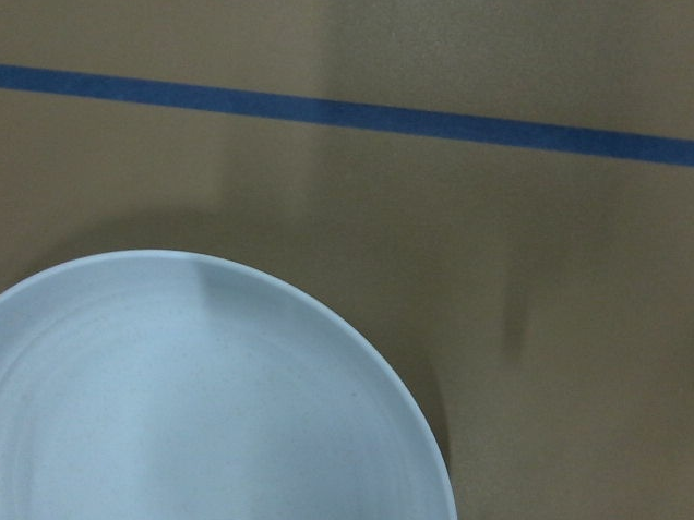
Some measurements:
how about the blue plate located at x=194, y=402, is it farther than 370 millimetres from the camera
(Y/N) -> N
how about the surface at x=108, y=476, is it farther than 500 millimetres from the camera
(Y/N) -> N
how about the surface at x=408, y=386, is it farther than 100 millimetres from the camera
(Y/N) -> Y
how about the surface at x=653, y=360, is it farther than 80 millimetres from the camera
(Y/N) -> Y
